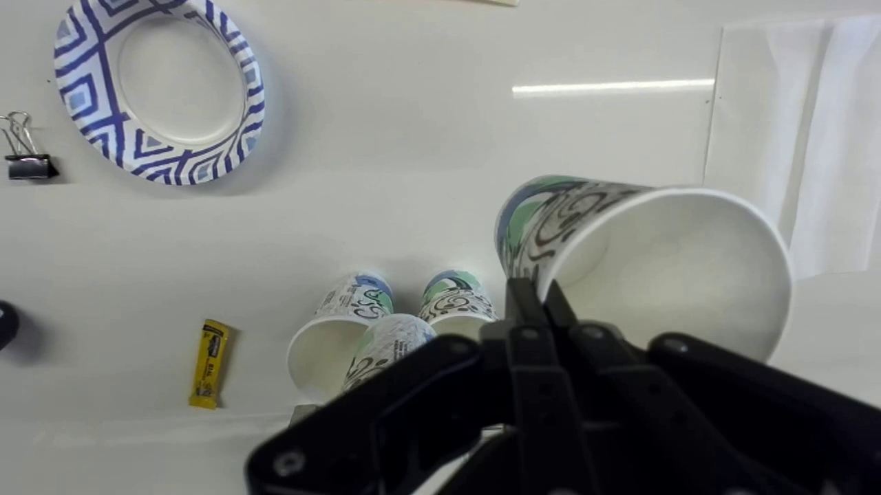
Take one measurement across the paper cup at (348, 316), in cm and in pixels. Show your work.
Physical size: about 12.3 cm
Edges: (299, 390), (376, 275)
Size in pixels = sqrt((376 - 299)^2 + (390 - 275)^2) = 138 px
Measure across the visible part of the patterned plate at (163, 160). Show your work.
Physical size: about 15.2 cm
Edges: (60, 92), (263, 92)
Size in pixels = 263 - 60 = 203 px
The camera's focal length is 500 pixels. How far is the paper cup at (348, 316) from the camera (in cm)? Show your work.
Depth = focal length * physical size / size in pixels = 500 * 12.3 / 138 = 44.6 cm
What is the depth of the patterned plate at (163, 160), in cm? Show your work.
Depth = focal length * physical size / size in pixels = 500 * 15.2 / 203 = 37.4 cm
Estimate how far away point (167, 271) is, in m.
0.48
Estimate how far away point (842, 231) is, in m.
0.48
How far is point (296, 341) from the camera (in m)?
0.39
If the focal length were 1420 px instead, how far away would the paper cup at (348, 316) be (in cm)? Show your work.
Depth = focal length * physical size / size in pixels = 1420 * 12.3 / 138 = 126.6 cm
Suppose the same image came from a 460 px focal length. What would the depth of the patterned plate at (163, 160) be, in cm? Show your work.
Depth = focal length * physical size / size in pixels = 460 * 15.2 / 203 = 34.4 cm
